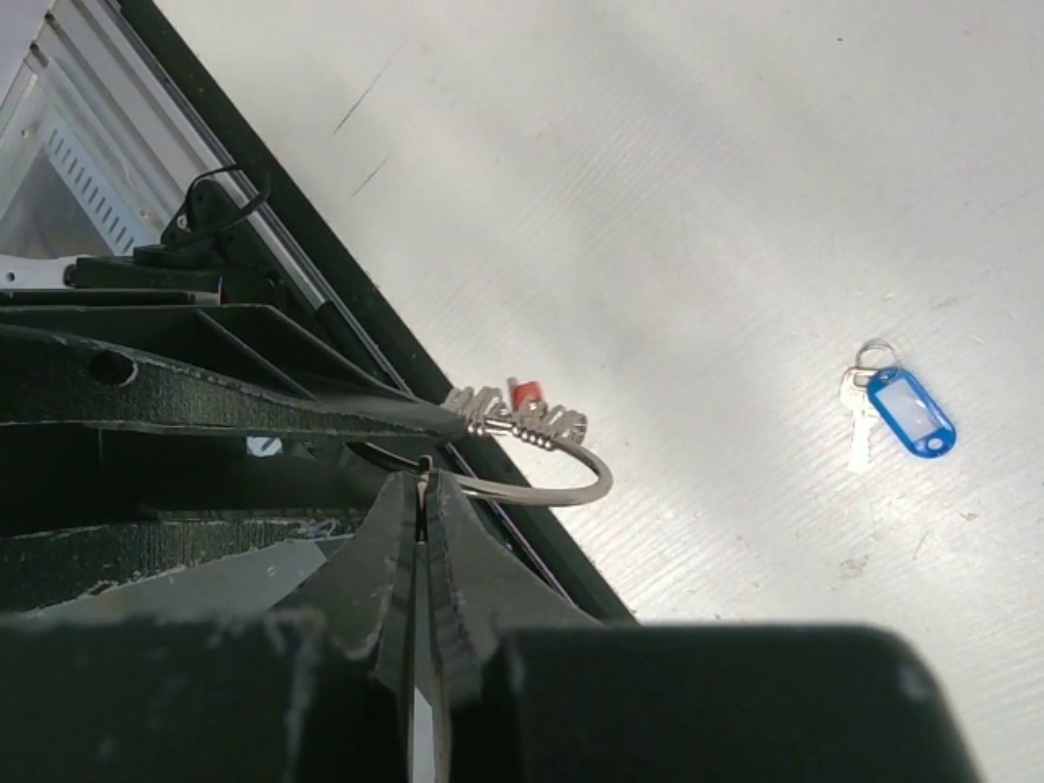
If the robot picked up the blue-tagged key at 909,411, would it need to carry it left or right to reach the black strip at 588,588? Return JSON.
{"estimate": "left"}
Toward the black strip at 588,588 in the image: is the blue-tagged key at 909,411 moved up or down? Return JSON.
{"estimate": "down"}
